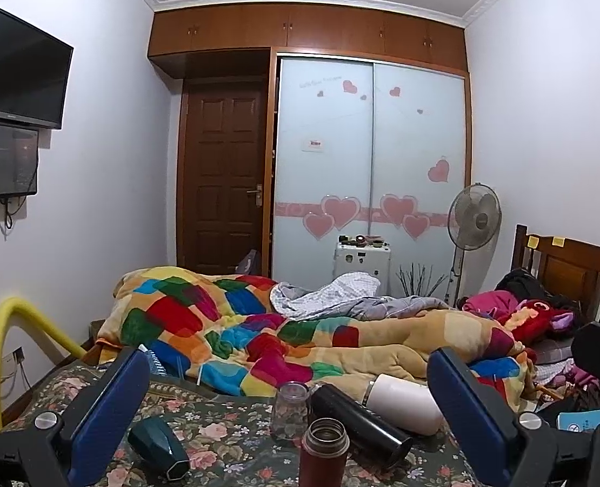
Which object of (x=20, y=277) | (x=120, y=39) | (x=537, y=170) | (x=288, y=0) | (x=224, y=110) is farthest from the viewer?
(x=224, y=110)

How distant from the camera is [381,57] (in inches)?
88.00

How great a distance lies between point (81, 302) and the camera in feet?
5.378

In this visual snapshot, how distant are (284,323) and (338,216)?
1449 mm

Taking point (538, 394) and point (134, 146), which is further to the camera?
point (134, 146)

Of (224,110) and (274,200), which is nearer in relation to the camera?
(274,200)

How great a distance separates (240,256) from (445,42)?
2.697 m

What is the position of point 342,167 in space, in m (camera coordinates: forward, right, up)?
(2.400, 0.318, 0.565)

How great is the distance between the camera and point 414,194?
2.411 metres

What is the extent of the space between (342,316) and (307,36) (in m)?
2.157

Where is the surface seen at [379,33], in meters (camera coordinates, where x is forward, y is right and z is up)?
(2.205, 0.637, 1.673)

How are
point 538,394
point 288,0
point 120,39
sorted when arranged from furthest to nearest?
point 288,0 > point 120,39 > point 538,394

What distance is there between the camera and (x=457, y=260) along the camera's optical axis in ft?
6.892

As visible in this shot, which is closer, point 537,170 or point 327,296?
point 327,296

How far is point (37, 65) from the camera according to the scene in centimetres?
95.9

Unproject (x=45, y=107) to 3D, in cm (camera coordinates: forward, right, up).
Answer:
(109.2, -115.4, 63.8)

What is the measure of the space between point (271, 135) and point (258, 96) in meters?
0.848

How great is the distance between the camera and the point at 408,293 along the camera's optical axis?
8.090 ft

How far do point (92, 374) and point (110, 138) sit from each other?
5.674ft

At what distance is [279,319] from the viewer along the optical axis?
1.128 metres

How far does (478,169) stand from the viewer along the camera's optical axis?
2265 millimetres

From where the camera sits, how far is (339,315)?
1119 mm

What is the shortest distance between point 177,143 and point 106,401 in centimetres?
327.2
